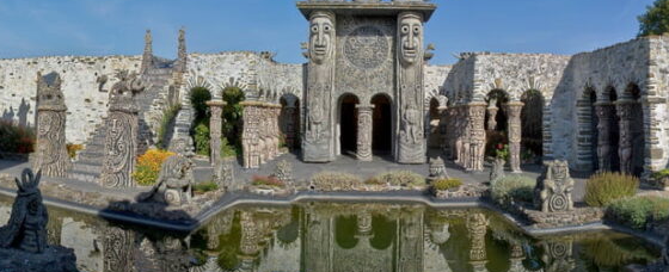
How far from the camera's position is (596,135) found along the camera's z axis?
2259 cm

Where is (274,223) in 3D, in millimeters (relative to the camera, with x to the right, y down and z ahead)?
(-1402, 2070, 14086)

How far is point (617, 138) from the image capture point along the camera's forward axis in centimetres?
2158

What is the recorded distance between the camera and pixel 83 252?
1103 centimetres

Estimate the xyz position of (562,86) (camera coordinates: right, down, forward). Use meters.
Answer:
(9.20, -2.00, 23.91)

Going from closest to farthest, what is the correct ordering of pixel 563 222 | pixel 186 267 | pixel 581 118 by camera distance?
pixel 186 267 → pixel 563 222 → pixel 581 118

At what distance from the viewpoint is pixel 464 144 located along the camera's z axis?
23.9 meters

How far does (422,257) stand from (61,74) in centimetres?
2704

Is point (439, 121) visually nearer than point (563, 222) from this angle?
No

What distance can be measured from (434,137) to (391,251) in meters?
22.9

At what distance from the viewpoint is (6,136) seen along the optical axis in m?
27.7

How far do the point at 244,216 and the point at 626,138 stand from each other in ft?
41.7

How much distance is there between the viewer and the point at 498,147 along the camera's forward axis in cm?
2639

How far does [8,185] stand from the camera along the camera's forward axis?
18.6 meters

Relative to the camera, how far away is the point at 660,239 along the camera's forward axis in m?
10.9

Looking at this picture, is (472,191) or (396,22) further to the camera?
(396,22)

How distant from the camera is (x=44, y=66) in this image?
32.6 m

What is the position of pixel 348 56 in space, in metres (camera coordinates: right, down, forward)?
(0.64, -3.44, 26.41)

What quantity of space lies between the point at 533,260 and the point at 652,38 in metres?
11.4

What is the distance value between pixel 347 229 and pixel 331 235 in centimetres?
71

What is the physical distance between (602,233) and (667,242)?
465 cm

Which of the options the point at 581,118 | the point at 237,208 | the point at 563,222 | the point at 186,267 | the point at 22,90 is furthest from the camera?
the point at 22,90

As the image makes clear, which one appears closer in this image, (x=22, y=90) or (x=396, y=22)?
(x=396, y=22)
